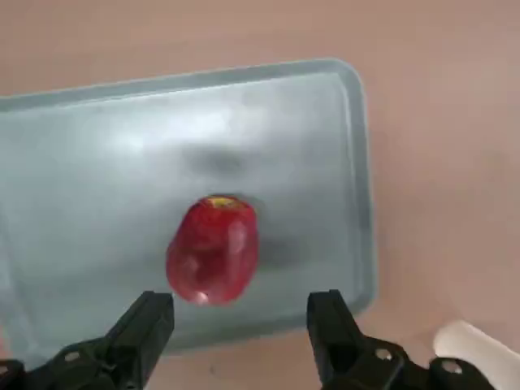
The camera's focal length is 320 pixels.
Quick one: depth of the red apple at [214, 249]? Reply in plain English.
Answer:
That's 23.8cm.
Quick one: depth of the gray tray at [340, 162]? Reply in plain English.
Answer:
That's 29.8cm.
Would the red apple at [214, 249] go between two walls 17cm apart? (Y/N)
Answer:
Y.
